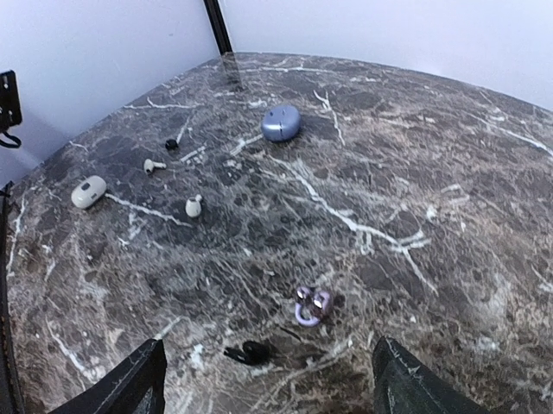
If the camera image were accidentally flipped horizontally once, which side of the gripper would the stemmed white earbud at (x=154, y=165) be on, right or left?
=> right
If the black earbud at (x=247, y=352) were moved to the other side of the stemmed white earbud at (x=154, y=165), which way would it travel in the picture, left or right?
=> left
Suppose the black earbud at (x=247, y=352) were placed in the stemmed white earbud at (x=154, y=165)'s spot. Would it appear larger in the camera image than it does now?
=> no
